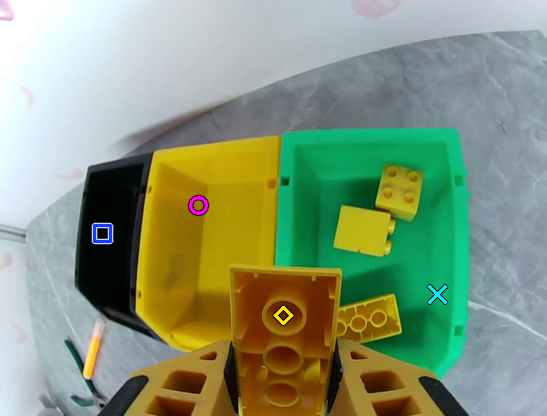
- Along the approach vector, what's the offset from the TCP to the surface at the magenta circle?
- 195mm.
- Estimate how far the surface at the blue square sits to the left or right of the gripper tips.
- Left: 213mm.
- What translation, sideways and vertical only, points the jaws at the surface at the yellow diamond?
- Left: 1mm and up: 20mm.
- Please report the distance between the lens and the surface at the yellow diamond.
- 81mm.
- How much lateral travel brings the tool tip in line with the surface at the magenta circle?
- Left: 85mm.
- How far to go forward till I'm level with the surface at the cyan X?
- 72mm.
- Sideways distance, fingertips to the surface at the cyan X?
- Right: 109mm.
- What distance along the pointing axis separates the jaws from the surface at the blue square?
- 189mm.
